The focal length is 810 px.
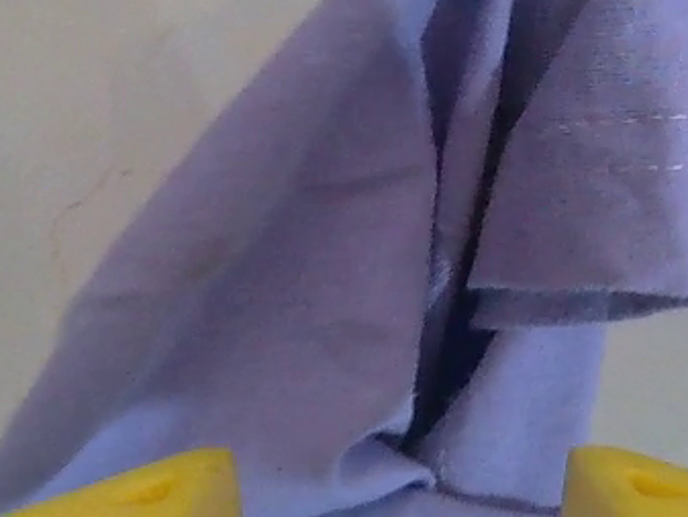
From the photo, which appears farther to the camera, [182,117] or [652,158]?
[182,117]

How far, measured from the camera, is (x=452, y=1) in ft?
0.347

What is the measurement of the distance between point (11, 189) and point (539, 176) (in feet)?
1.524

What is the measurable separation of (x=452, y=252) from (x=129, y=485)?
0.187 ft

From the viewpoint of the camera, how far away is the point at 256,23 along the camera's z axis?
66.5 cm

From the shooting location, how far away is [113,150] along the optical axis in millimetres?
542

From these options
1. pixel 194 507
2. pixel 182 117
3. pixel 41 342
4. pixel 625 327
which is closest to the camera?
pixel 194 507

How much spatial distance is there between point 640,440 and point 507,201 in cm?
37.9

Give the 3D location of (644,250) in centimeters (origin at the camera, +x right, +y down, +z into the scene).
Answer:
(3.6, -0.1, 9.5)

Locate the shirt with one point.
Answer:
[348,293]

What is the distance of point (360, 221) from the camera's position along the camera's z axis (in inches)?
4.59

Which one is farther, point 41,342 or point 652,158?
point 41,342

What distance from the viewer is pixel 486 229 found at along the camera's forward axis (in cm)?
11.5

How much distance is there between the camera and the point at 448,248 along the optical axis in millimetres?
120

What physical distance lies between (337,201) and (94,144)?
1.530ft

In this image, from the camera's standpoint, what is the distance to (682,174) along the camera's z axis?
0.092 m

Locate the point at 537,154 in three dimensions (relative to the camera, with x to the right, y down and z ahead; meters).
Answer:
(0.026, -0.014, 0.106)

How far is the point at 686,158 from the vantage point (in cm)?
9.2
